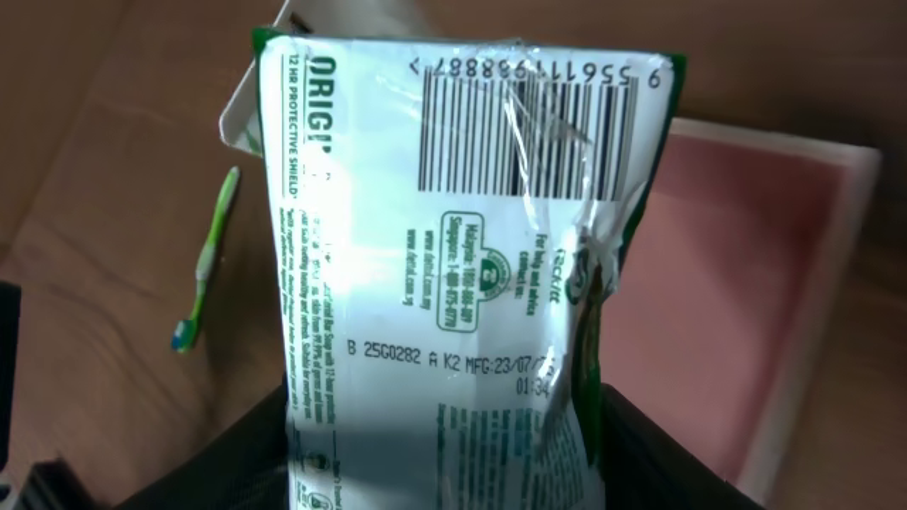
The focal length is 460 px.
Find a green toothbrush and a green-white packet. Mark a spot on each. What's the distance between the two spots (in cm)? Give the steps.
Green toothbrush: pixel (187, 327), depth ≈ 41.4 cm
Green-white packet: pixel (461, 155), depth ≈ 6.3 cm
Gap in the image plane ≈ 25.2 cm
Depth gap = 41.4 − 6.3 = 35.1 cm
Straight-line distance = √(gap in the image plane² + depth gap²) = √(25.2² + 35.1²) = 43.2 cm
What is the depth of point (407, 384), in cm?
7.0
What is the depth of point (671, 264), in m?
0.25
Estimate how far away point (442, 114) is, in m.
0.06
